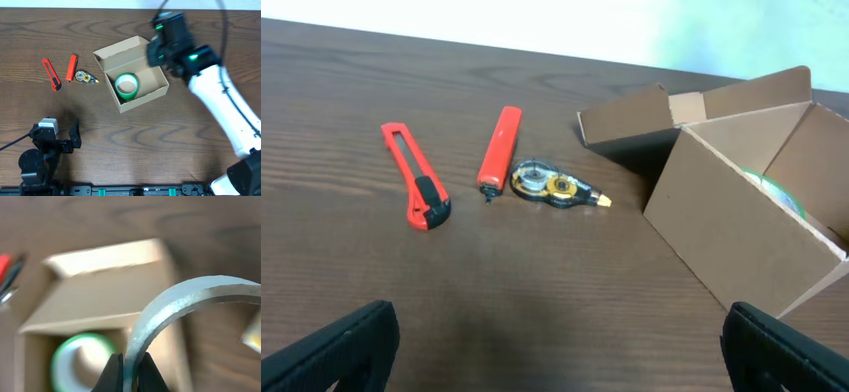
Give me the depth of point (142, 376).
2.7 inches
In terms of depth, which comes first from the camera: point (97, 334) or point (37, 235)?
point (97, 334)
Checking: how far is point (48, 245) from my camera right now?
15.2 inches
Point (94, 314) vs point (208, 266), which is nearer the lens?
point (94, 314)
What's the z-distance of point (135, 232) from the camera?
14.7 inches
Find the real distance, not the image one, between point (94, 314) and point (48, 245).
8.7 inches
How far apart are point (208, 266) and point (135, 232) in real space, point to point?
5.9 inches
Give me the direct distance from point (37, 235) to point (142, 376).
16.0 inches
